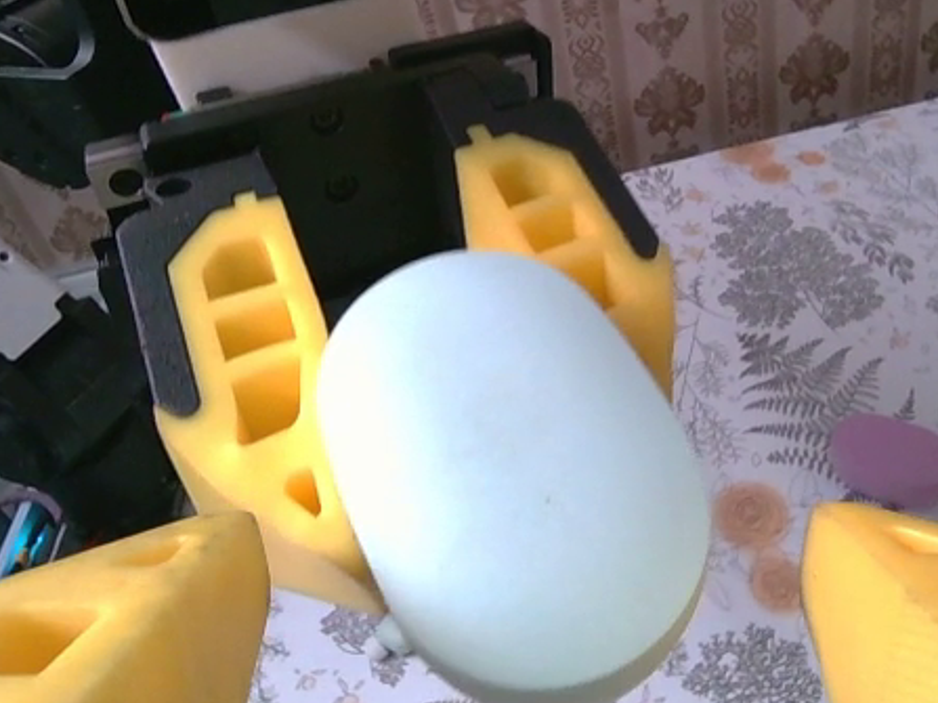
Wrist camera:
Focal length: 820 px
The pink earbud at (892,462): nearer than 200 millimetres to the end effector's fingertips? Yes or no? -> No
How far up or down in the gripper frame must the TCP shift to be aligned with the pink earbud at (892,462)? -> Down: 211 millimetres
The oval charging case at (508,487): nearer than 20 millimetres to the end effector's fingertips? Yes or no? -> Yes
